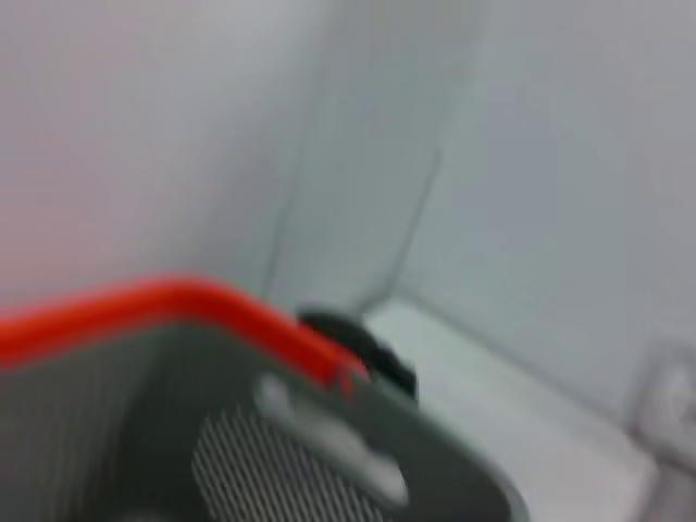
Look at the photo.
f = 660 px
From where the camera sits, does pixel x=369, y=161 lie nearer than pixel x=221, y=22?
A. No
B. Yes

A

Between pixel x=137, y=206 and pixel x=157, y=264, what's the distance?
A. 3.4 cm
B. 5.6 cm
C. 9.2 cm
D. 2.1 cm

B

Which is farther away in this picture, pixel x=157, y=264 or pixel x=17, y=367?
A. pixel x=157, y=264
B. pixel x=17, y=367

A

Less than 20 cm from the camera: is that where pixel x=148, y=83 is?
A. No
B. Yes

A

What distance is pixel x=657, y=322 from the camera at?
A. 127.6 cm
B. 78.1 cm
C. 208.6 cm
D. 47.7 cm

B

